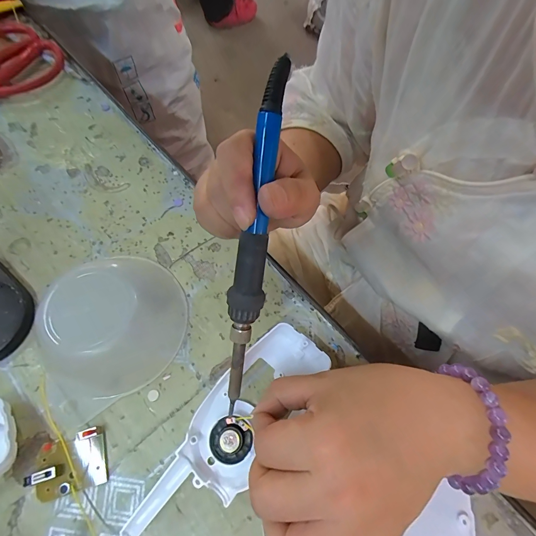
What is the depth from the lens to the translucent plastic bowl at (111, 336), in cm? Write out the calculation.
Opposite edges: (35, 325), (187, 325)
Actual size parallel to the image plane: about 11.0 cm
Size in pixels = 187 - 35 = 152 px
Focal length: about 310 px
Distance = focal length * actual size / size in pixels = 310 * 11.0 / 152 = 22.4 cm
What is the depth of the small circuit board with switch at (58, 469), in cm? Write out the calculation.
Opposite edges: (23, 479), (107, 452)
Actual size parallel to the image plane: about 5.6 cm
Size in pixels = sqrt((107 - 23)^2 + (479 - 452)^2) = 88 px
Distance = focal length * actual size / size in pixels = 310 * 5.6 / 88 = 19.7 cm
